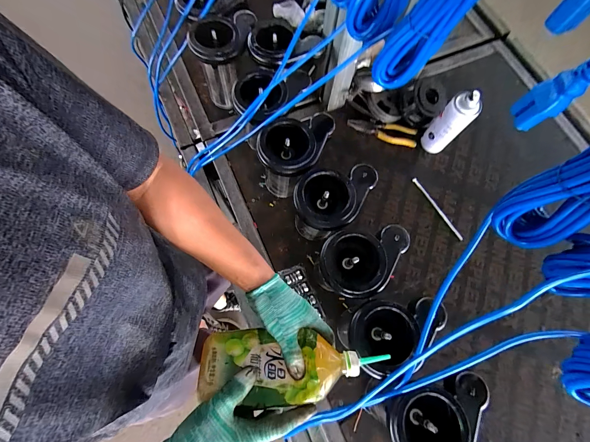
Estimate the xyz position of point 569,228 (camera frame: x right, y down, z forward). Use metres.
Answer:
(0.265, 0.007, 0.264)

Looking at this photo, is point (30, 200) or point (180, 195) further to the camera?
point (180, 195)

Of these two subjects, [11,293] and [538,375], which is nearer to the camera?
[11,293]

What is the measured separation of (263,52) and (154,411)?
752 mm

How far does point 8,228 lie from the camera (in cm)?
18.8

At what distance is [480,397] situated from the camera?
0.42 metres

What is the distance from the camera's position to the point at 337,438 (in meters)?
0.55

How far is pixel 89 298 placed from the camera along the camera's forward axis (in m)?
0.25

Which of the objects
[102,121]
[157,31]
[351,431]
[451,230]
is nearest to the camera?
[102,121]

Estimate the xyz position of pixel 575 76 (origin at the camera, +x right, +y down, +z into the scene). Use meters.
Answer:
(0.187, -0.096, 0.182)

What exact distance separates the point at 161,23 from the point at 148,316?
0.88m

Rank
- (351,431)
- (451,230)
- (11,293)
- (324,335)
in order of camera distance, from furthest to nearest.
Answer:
(451,230) > (351,431) > (324,335) > (11,293)

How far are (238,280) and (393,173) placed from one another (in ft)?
1.71

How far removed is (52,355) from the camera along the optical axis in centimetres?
23.4

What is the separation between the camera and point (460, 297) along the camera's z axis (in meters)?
0.65

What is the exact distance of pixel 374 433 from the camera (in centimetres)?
55.0

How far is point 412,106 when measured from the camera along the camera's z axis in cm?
71.6

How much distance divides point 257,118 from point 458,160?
1.847ft

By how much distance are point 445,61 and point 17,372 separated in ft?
3.64

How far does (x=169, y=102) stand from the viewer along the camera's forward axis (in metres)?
0.76

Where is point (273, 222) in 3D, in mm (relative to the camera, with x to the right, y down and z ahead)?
(-52, 3, 672)

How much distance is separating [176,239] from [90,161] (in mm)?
165

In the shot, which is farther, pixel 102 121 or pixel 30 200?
pixel 102 121
